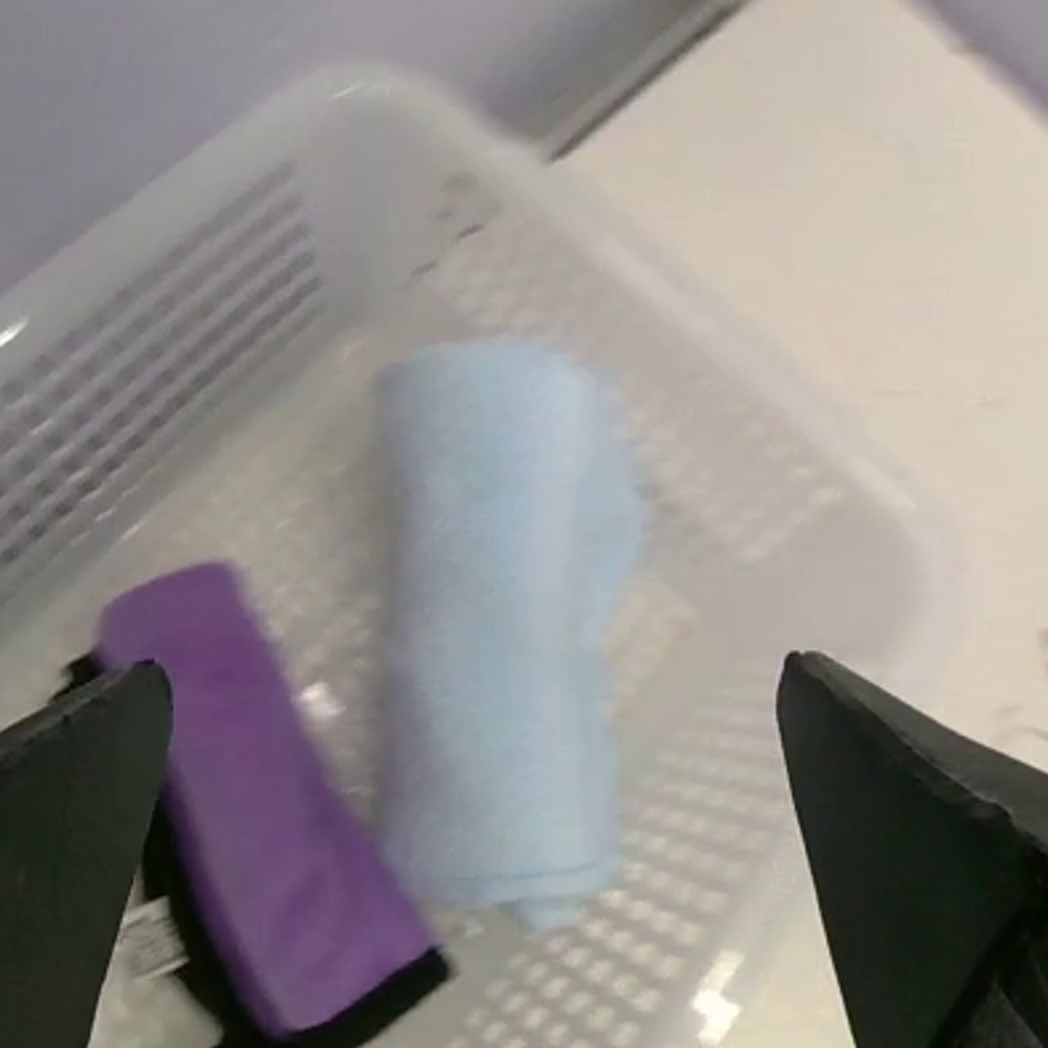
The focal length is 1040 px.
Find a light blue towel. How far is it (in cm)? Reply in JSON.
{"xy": [521, 505], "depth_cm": 31.5}
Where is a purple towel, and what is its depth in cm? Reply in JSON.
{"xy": [308, 918], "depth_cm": 29.3}
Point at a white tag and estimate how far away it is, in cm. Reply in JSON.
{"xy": [148, 945], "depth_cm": 31.4}
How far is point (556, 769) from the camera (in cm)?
29.9
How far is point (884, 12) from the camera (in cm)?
52.1
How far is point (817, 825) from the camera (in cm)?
13.1
